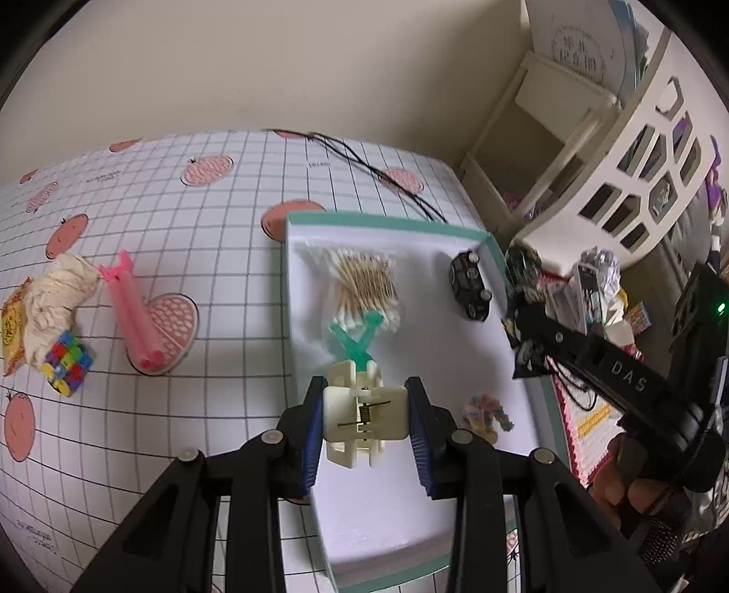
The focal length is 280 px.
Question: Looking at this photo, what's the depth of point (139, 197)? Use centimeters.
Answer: Depth: 21.9 cm.

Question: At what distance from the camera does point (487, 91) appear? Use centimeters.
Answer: Depth: 35.1 cm.

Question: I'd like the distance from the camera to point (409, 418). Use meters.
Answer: Estimated at 0.100 m.

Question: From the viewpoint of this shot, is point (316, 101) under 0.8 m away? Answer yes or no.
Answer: Yes.

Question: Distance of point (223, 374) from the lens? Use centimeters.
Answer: Depth: 17.4 cm.

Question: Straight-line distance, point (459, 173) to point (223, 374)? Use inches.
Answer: Estimated: 22.1 in.

